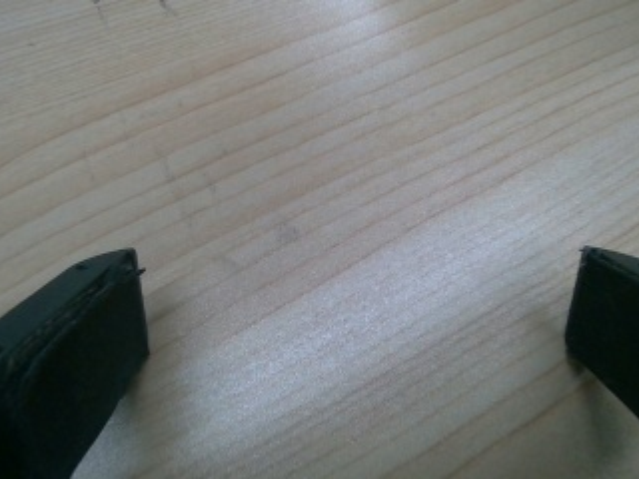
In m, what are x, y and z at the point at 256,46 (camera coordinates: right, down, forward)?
(-0.020, -0.062, 0.138)

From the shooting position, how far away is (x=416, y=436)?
8.8cm

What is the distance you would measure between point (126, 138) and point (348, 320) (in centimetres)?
8.0

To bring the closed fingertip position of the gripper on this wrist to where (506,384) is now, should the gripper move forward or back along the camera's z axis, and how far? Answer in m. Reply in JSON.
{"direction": "back", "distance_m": 0.021}

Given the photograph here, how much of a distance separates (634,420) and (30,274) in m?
0.138

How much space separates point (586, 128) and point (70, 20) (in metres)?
0.165

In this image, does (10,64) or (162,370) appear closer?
(162,370)

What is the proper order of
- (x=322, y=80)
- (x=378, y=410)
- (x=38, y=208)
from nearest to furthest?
(x=378, y=410), (x=38, y=208), (x=322, y=80)

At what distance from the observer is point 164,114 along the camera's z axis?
125 mm

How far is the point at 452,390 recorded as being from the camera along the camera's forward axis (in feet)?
0.302

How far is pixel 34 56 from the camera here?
0.135 meters

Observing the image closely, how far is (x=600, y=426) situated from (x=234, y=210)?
9.4 cm

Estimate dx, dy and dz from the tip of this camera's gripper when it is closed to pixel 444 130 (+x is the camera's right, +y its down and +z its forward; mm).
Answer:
(28, -38, 9)

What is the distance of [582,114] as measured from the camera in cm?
12.6

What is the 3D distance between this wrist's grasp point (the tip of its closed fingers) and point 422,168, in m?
0.034

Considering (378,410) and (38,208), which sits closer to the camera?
(378,410)

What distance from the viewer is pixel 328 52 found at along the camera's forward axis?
13.7 centimetres

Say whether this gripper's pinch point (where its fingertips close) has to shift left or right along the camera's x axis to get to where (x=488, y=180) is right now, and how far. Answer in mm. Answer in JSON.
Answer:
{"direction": "right", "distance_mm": 38}

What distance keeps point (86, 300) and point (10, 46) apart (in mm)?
118

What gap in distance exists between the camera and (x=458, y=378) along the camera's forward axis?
0.306 feet

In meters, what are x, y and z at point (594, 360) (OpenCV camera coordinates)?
(0.052, 0.023, 0.082)

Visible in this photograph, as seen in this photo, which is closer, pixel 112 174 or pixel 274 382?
pixel 274 382

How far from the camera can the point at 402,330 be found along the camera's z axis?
9.8 cm

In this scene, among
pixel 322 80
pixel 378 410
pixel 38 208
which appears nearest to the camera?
pixel 378 410

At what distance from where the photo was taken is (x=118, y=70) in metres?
0.132

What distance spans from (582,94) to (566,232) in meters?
0.049

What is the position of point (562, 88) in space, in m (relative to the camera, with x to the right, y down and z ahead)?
(0.073, -0.045, 0.131)
